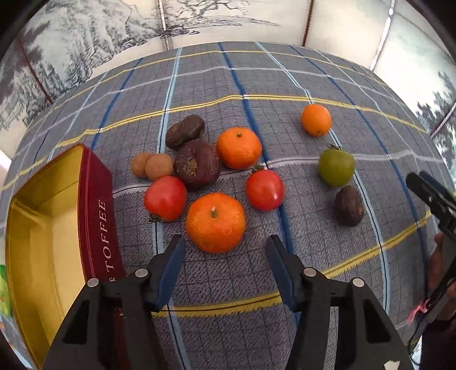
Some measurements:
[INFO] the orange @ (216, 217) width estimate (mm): 39
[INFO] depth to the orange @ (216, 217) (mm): 107
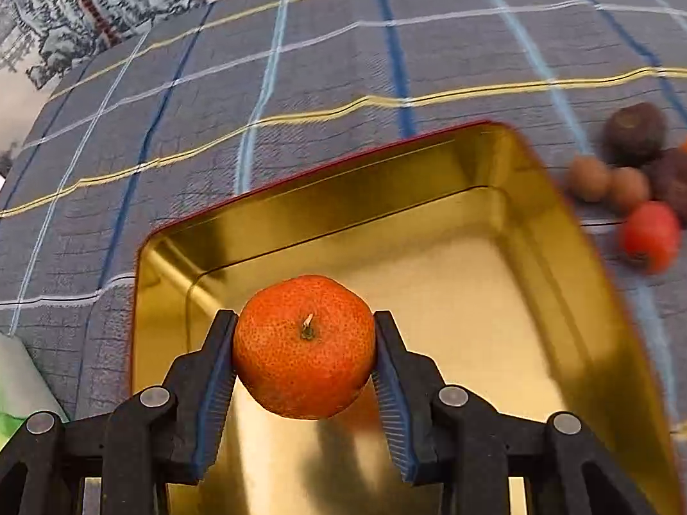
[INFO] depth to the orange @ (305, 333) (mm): 93
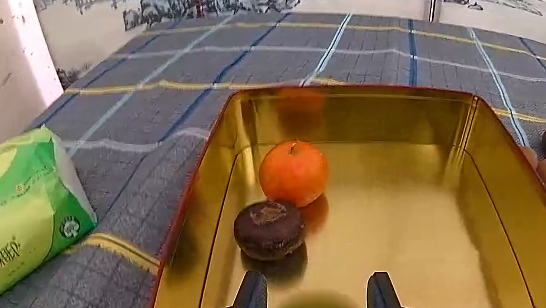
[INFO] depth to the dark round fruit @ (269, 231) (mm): 167
